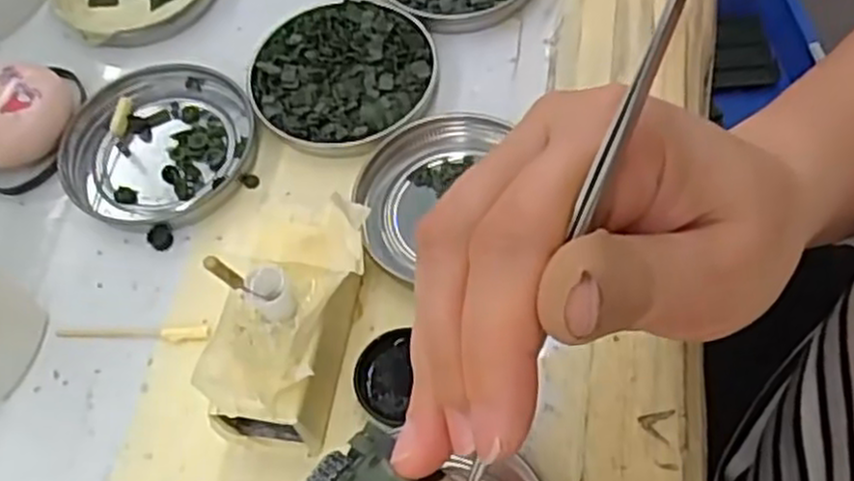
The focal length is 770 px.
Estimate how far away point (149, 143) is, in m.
0.319
